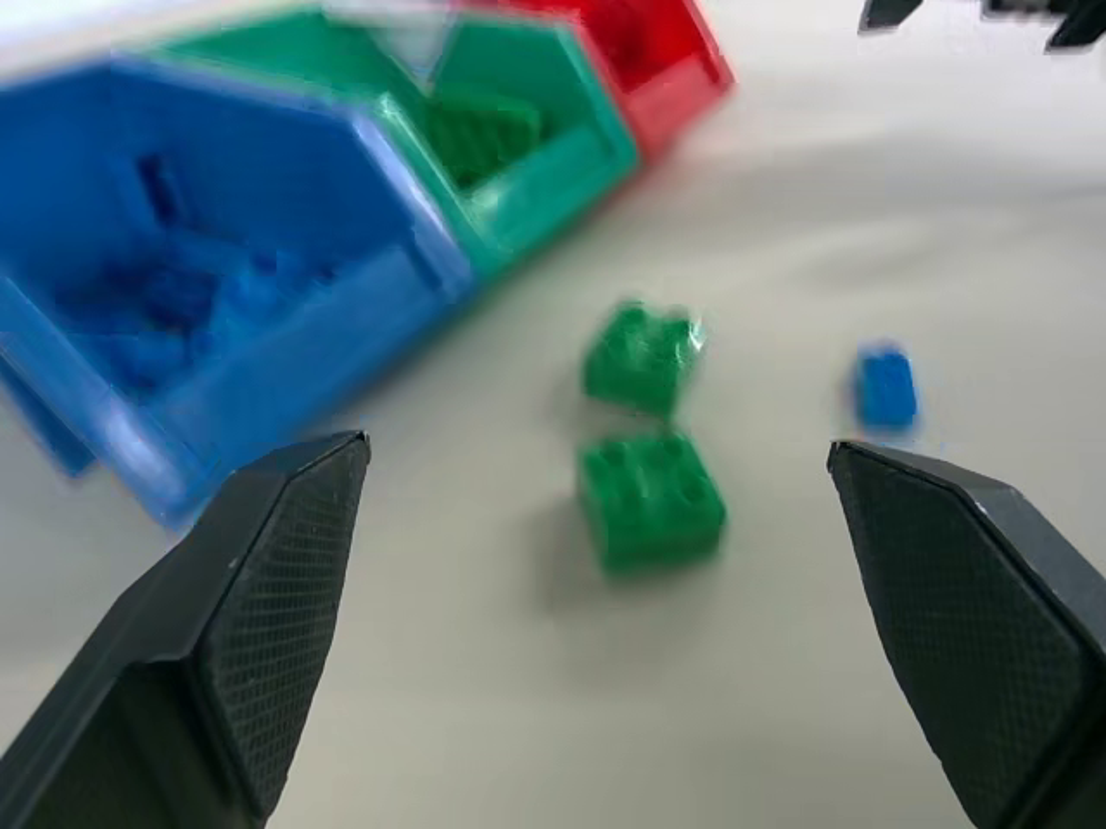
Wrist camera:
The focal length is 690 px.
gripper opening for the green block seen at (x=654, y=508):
3 centimeters
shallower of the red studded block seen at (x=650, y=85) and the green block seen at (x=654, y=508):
the green block
